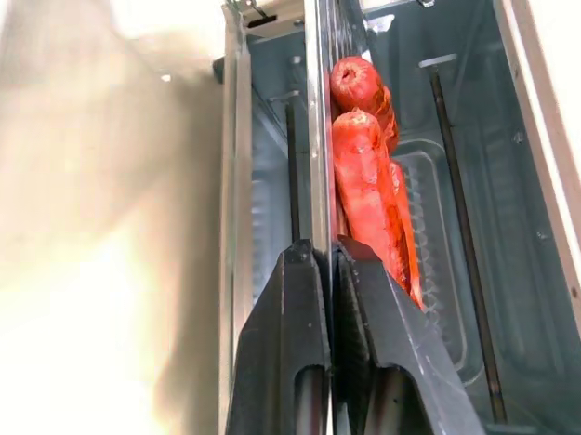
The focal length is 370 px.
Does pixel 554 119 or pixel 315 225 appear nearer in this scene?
pixel 315 225

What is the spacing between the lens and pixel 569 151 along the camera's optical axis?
0.434 ft

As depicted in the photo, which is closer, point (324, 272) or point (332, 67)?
point (324, 272)

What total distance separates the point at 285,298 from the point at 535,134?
133 millimetres

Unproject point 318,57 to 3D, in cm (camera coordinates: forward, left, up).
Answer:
(11.0, -0.8, 4.9)

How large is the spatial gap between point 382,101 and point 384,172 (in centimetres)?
3.1

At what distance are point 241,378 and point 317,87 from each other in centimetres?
8.1

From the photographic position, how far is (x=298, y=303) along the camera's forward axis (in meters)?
0.066

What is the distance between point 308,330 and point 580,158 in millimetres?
128

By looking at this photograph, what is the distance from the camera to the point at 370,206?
4.25 inches

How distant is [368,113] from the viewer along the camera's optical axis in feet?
0.373

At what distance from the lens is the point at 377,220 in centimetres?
10.8

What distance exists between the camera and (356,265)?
73 millimetres

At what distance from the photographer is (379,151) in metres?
0.113

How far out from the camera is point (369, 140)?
110 millimetres

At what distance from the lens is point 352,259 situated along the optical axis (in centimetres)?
7.5

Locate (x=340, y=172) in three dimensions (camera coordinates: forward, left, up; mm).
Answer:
(108, -15, 13)

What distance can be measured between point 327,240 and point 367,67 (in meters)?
0.069

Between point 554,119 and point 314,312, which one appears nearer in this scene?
point 314,312

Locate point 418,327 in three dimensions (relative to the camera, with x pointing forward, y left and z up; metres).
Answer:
(0.062, -0.022, -0.019)
